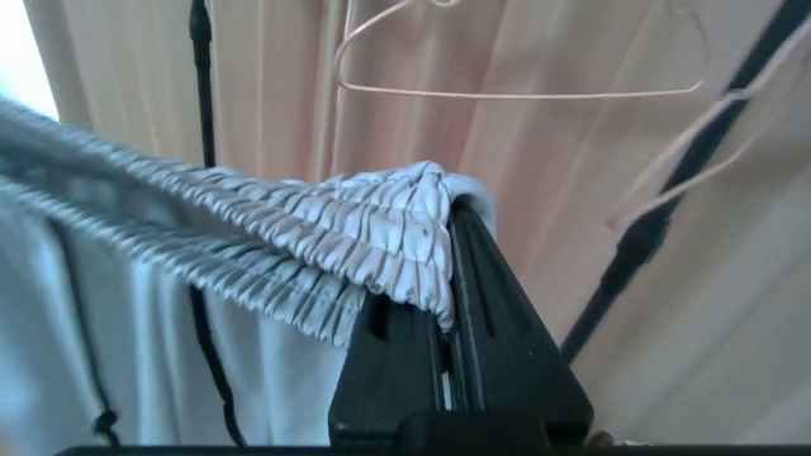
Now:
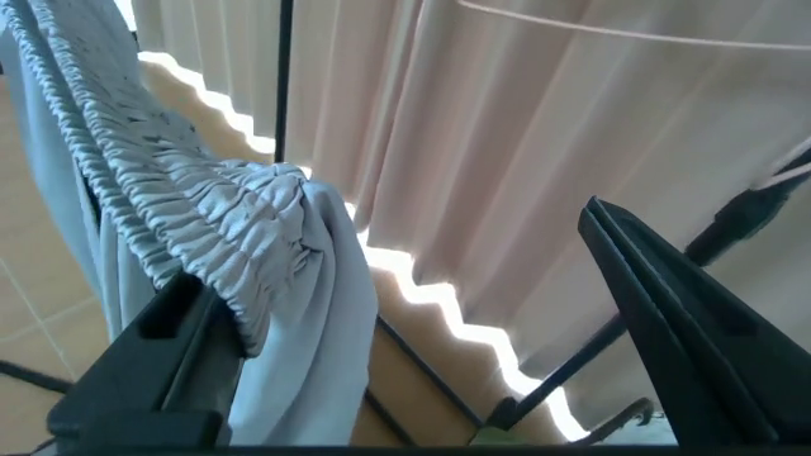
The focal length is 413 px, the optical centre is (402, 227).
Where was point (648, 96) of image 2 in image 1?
[551, 146]
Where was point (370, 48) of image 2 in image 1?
[295, 131]
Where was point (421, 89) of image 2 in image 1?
[349, 163]
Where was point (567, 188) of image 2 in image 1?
[500, 237]
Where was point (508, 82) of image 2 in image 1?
[428, 148]
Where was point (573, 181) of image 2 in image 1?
[504, 230]
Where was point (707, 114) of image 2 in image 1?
[604, 155]
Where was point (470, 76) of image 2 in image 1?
[392, 146]
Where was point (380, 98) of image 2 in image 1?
[312, 176]
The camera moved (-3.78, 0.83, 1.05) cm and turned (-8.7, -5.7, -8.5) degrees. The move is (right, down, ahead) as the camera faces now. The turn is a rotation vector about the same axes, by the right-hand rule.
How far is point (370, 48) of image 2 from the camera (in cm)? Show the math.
Same point in image 1: (295, 131)
Lens distortion: small
Corrected for the turn = (295, 131) rotated by (8.7, 5.7, 8.5) degrees = (354, 52)
Disparity in x = 354 - 370 = -16 px
Pixels from centre = 354 - 402 = -48 px
Depth = (focal length × move right - pixels from centre × move ahead) / disparity = (413 × (-3.78) - (-48) × 1.05) / (-16) = (-1561.14 - (-50.4)) / (-16) = -1510.74 / (-16) = 94.4 cm
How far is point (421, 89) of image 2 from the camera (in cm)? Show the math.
Same point in image 1: (349, 163)
Lens distortion: small
Corrected for the turn = (349, 163) rotated by (8.7, 5.7, 8.5) degrees = (404, 93)
Disparity in x = 404 - 421 = -17 px
Pixels from centre = 404 - 402 = 2 px
Depth = (focal length × move right - pixels from centre × move ahead) / disparity = (413 × (-3.78) - 2 × 1.05) / (-17) = (-1561.14 - 2.1) / (-17) = -1563.24 / (-17) = 92.0 cm
